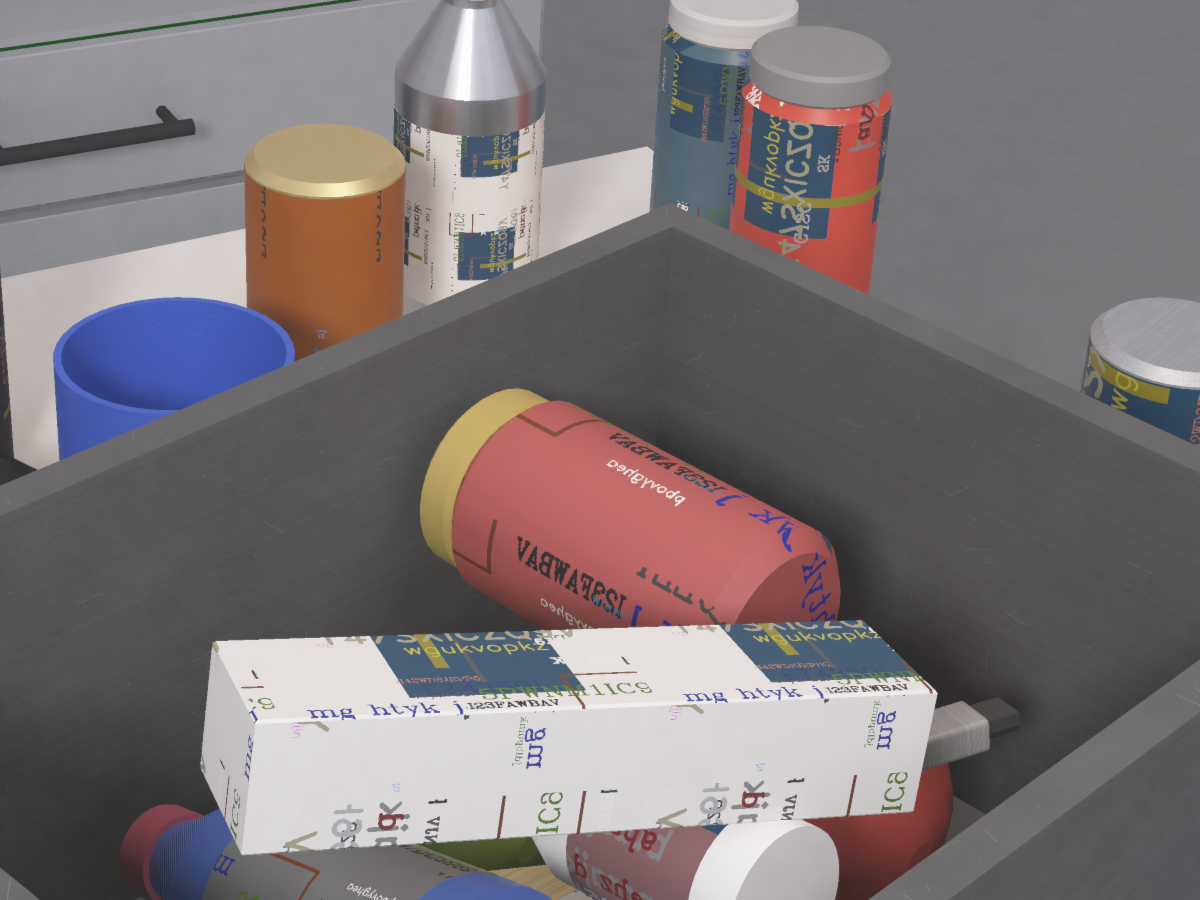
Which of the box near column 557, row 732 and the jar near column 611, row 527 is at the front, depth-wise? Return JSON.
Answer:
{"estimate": "box"}
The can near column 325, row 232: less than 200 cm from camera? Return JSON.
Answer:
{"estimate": true}
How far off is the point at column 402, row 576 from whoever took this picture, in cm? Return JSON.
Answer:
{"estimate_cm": 89.6}
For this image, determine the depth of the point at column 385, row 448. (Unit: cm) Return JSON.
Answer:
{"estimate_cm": 86.2}
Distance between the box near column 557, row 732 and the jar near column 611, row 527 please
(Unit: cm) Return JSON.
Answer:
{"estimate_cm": 14.7}
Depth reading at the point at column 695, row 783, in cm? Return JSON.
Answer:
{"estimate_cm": 69.6}
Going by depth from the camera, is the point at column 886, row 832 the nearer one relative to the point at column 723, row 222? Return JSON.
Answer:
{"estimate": true}
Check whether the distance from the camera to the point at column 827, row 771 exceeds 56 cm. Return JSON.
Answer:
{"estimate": true}
